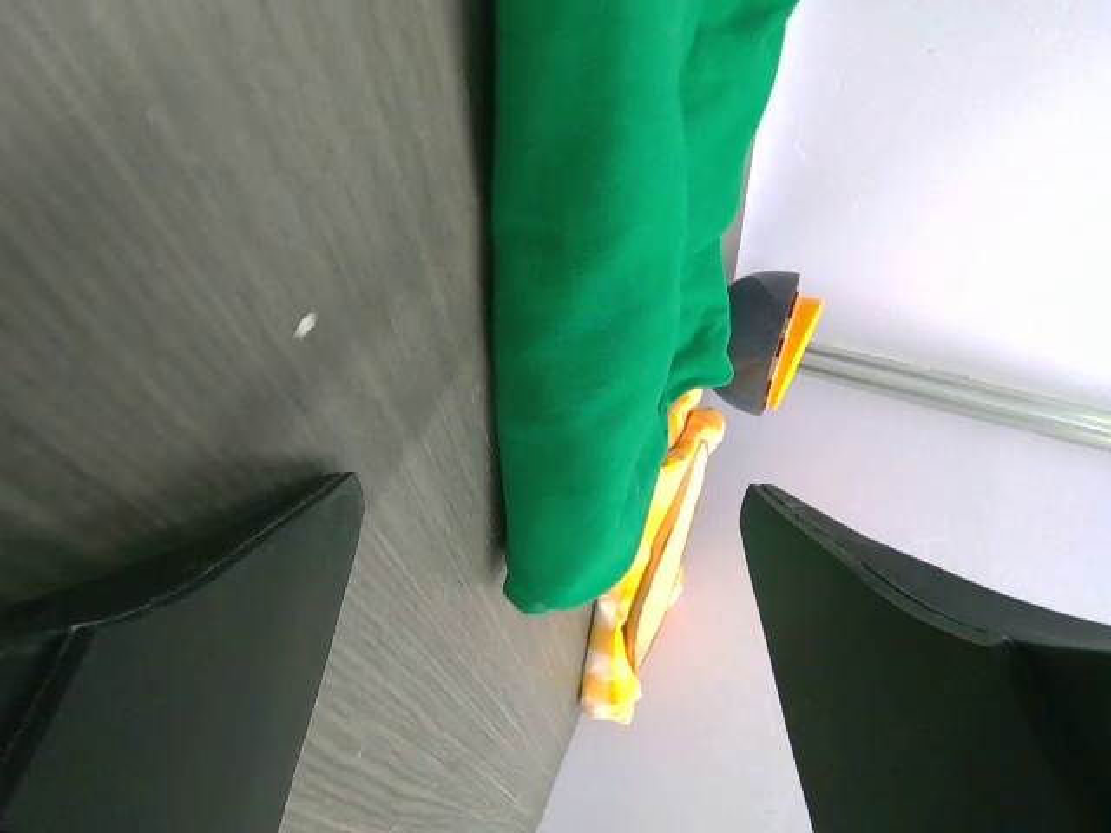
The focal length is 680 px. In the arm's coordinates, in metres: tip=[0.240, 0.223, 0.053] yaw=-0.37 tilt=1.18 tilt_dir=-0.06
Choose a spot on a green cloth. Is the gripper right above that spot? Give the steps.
Green cloth: pixel (631, 99)
Going straight down, the gripper lands at: (380, 449)
Offset right in the picture: about 0.048 m
Offset up in the picture: about 0.073 m
Picture right, in the arm's axes = (cos(yaw), sin(yaw)) = (cos(-0.37), sin(-0.37)) = (0.932, -0.362)
Picture up, in the arm's axes = (-sin(yaw), cos(yaw)) = (0.362, 0.932)
Move = offset right * picture right + offset up * picture up = 0.048 * (0.932, -0.362) + 0.073 * (0.362, 0.932) = (0.071, 0.051) m
Target = tip + move = (0.240, 0.223) + (0.071, 0.051) = (0.311, 0.274) m
Distance to move = sqrt(0.071^2 + 0.051^2) = 0.087 m
Lined up (within 0.02 m)? 0.087 >= 0.02, so no
